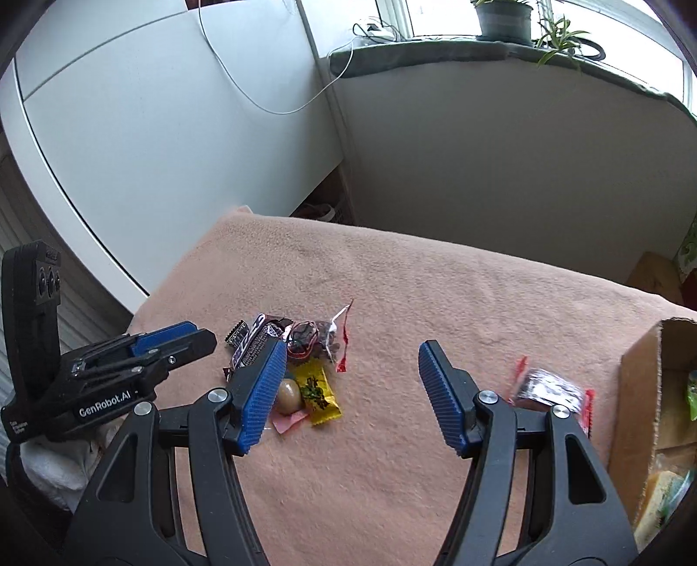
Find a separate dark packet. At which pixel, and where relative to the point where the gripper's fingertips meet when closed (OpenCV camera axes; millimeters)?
[548, 387], offset (120, 32, -9)

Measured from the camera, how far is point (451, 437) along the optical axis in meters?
0.069

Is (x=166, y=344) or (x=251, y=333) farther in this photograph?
(x=251, y=333)

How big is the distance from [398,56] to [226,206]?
48.3 centimetres

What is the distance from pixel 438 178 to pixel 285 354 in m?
0.652

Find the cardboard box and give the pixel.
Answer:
(640, 391)

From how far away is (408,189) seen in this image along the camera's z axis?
0.711m

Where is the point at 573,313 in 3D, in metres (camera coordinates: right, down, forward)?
(0.195, 0.033, 0.172)

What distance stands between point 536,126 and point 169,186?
27.85 inches

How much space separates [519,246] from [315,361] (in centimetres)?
70.5

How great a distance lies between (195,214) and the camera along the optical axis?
1.287 ft

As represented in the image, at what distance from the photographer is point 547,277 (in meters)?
0.203

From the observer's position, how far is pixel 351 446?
0.522ft

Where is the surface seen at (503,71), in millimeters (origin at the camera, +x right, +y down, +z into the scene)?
(309, -409, 353)

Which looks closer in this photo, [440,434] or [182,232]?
[440,434]

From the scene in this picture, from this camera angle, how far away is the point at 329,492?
137 millimetres

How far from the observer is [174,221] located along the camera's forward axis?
35.9 centimetres

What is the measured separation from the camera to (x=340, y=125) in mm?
647

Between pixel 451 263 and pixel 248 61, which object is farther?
pixel 248 61
